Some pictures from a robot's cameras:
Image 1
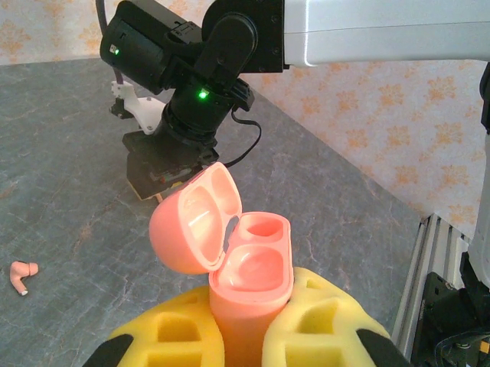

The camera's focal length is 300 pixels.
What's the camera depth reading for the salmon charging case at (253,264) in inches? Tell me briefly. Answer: 3.3 inches or so.
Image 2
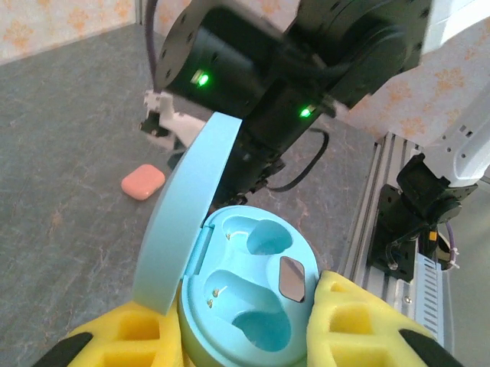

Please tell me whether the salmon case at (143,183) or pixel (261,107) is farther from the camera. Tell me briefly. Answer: The salmon case at (143,183) is further away.
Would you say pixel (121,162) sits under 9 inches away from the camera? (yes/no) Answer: no
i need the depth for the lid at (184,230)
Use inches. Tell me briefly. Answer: The depth is 2.4 inches.
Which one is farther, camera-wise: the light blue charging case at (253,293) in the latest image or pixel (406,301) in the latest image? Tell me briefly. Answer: That would be pixel (406,301) in the latest image.
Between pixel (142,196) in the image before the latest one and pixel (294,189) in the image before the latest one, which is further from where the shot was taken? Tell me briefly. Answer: Pixel (294,189) in the image before the latest one is farther.
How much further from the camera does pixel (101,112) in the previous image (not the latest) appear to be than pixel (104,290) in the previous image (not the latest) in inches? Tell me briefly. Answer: Approximately 7.4 inches.
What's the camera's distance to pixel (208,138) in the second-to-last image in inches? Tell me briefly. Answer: Pixel (208,138) in the second-to-last image sits about 12.5 inches away.
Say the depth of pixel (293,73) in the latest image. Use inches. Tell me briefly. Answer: It's about 7.9 inches away.
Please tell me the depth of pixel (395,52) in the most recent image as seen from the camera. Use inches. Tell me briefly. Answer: Its depth is about 7.2 inches.
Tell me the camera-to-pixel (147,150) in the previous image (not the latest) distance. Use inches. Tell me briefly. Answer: That's 12.8 inches.
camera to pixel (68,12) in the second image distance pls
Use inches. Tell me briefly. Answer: About 25.6 inches from the camera.
